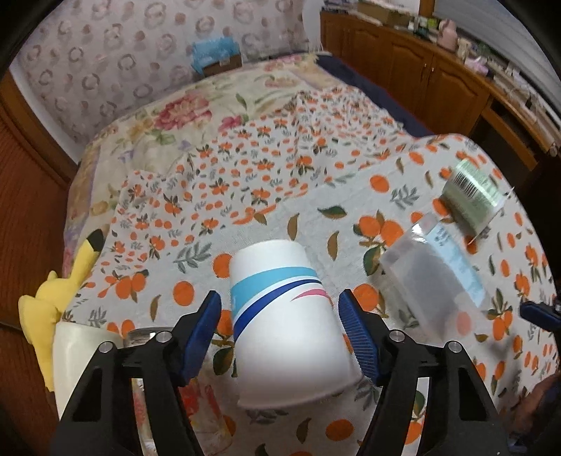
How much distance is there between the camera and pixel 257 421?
0.119 m

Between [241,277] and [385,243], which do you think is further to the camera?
[385,243]

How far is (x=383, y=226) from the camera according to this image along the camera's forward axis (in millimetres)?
173

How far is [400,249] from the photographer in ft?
0.391

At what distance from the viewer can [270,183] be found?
20.84 inches

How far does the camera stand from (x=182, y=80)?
4.134ft

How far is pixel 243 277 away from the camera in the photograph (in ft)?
0.372

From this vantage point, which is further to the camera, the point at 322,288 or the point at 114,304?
the point at 114,304

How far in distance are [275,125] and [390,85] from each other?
1124 millimetres

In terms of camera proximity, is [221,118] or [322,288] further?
[221,118]

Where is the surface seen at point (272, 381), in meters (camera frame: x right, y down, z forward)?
(-0.003, 0.061, 0.078)

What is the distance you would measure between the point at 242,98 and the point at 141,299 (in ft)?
2.764

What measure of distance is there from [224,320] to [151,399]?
114 mm

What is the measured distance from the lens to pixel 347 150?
0.471m

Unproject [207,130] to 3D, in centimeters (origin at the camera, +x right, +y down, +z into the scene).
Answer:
(-25.9, -38.4, 66.5)

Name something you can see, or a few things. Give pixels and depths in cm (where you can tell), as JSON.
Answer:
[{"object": "cream cup", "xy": [75, 365]}, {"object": "green-labelled tub", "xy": [472, 195]}, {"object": "clear plastic cup", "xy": [205, 418]}, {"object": "yellow plush toy", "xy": [60, 291]}, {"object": "white paper cup", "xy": [286, 326], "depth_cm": 9.2}, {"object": "printed glass", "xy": [196, 403]}]

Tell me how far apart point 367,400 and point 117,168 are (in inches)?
36.28

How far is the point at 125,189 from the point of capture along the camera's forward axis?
0.530 meters
